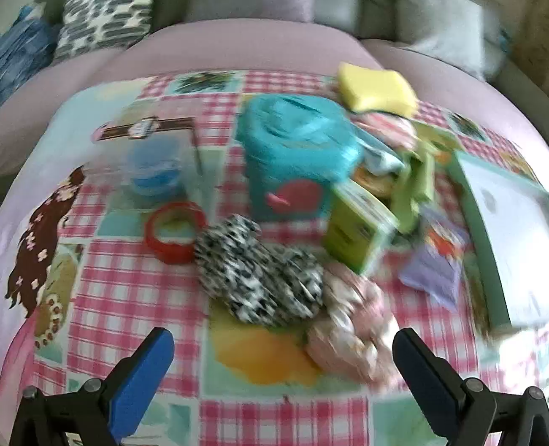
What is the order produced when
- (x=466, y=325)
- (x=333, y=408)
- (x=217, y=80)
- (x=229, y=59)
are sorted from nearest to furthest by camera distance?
(x=333, y=408), (x=466, y=325), (x=217, y=80), (x=229, y=59)

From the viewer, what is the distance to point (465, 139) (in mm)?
360

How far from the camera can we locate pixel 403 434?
0.423 feet

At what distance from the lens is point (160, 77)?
1.253 feet

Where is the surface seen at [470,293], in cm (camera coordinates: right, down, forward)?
(19.9, 6.5, 20.1)

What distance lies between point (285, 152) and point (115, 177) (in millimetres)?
149

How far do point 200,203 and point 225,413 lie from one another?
7.08 inches

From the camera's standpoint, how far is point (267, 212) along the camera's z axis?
0.213 metres

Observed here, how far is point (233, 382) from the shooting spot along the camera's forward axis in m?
0.154

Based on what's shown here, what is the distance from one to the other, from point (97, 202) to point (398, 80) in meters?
0.393

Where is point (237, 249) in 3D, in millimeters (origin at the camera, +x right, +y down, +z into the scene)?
(-25, 18, 177)

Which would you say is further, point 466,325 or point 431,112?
point 431,112

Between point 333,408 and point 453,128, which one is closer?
point 333,408

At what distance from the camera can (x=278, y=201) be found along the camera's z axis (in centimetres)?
19.9

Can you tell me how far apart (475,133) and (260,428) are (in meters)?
0.582

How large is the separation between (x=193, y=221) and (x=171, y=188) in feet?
0.122

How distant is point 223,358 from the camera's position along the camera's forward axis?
0.163 meters

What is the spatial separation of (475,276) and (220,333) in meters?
0.260

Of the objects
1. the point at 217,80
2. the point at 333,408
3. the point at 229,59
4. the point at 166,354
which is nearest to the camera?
the point at 166,354

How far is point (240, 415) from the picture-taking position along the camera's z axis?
0.140 metres

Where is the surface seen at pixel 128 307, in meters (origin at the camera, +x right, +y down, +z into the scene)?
(-0.117, 0.064, 0.176)

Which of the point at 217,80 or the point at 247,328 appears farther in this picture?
the point at 217,80

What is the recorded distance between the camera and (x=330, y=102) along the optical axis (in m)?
0.197
